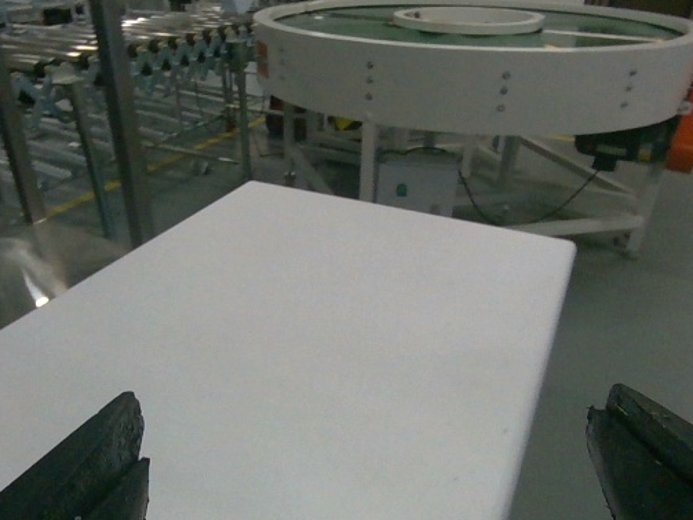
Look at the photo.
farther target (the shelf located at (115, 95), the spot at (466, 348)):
the shelf located at (115, 95)
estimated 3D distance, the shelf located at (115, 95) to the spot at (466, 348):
33 inches
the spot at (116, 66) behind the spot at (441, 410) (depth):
21 inches
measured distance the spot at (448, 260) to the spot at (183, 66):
70 inches
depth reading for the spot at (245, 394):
19 inches
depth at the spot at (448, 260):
27 inches
